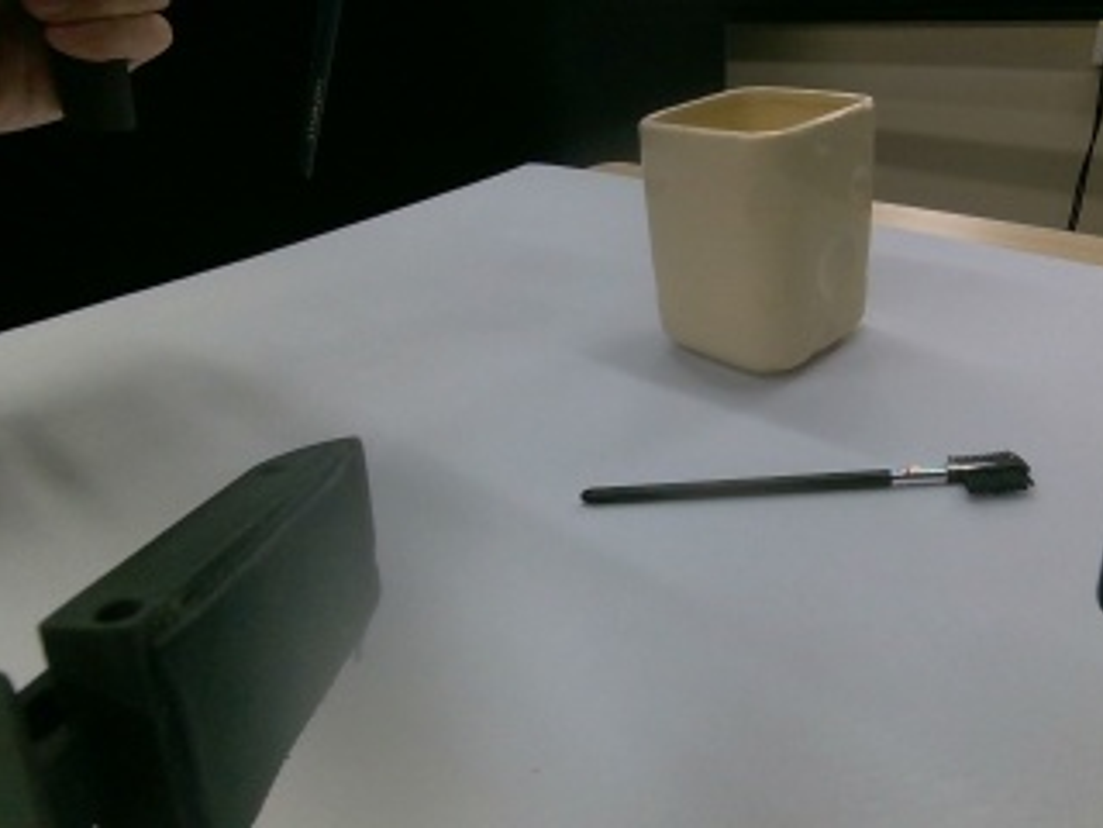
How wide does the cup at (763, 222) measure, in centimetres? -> 9.9 centimetres
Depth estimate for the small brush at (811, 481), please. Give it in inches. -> Looks like 10.8 inches.
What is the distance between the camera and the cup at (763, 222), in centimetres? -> Somewhere near 29.7 centimetres.
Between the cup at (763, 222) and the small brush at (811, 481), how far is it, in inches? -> They're about 4.1 inches apart.
